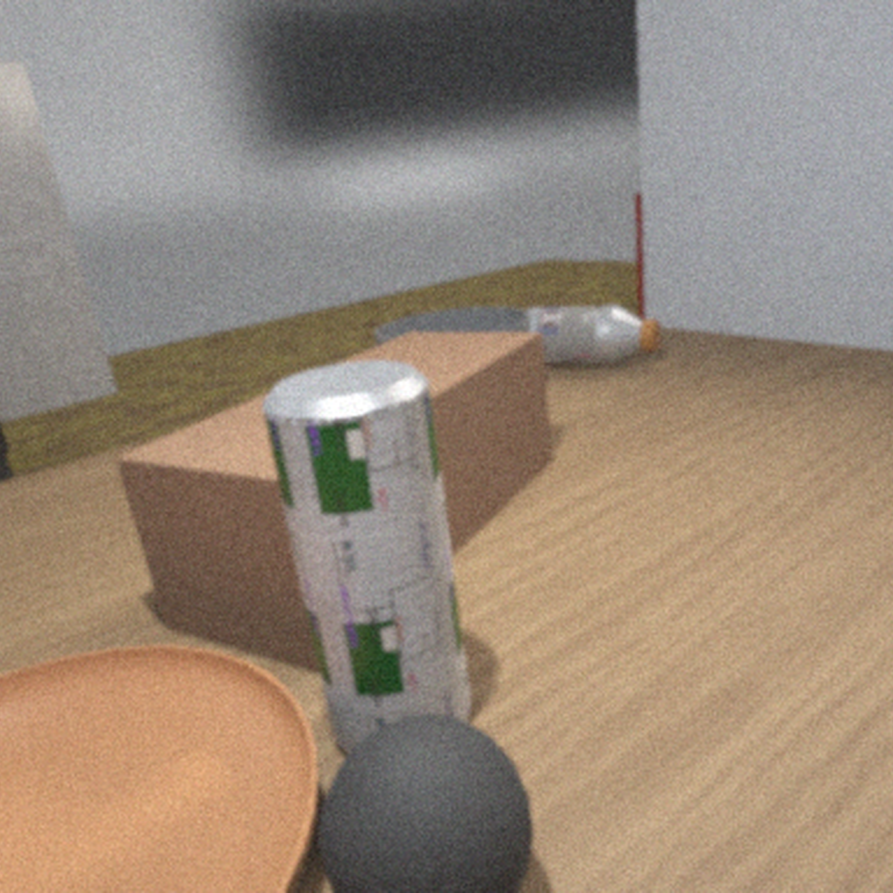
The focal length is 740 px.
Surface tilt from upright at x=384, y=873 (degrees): 27
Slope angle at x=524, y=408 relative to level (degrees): 90
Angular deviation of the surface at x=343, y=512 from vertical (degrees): 0
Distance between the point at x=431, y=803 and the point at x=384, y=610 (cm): 7.0
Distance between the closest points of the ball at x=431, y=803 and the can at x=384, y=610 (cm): 2.4
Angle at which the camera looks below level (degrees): 20
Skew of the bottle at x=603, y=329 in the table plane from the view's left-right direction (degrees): 27
